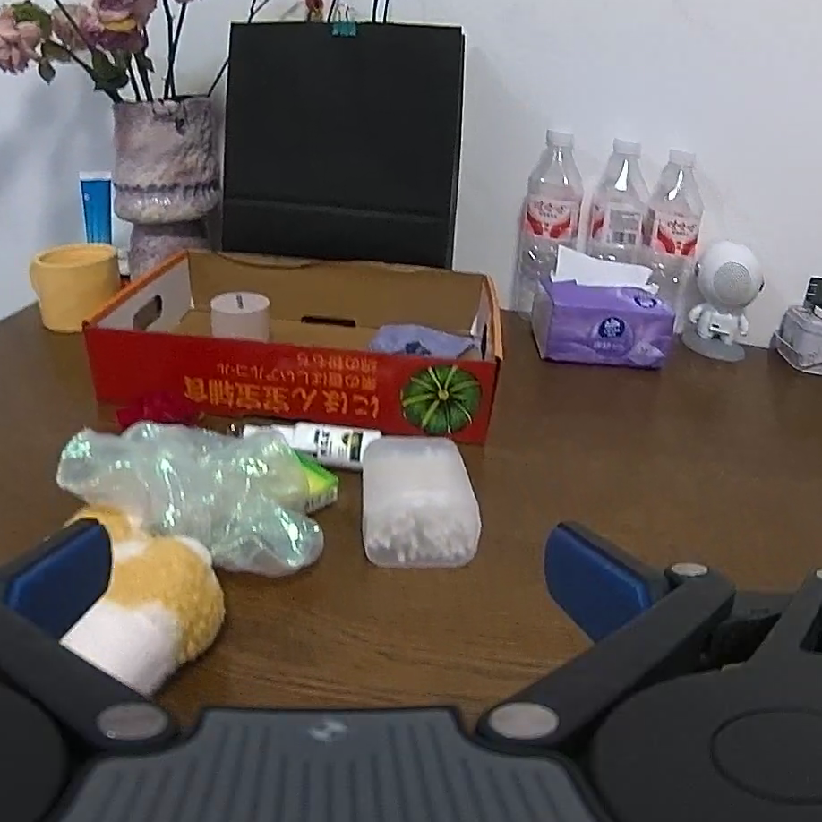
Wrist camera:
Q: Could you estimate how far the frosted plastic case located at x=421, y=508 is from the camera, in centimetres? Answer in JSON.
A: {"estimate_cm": 36}
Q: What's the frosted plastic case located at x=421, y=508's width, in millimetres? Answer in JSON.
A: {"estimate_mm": 65}
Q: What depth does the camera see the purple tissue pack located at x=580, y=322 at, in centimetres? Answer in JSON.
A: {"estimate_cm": 63}
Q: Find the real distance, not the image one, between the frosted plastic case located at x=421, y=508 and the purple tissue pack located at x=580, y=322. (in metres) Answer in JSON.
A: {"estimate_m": 0.35}
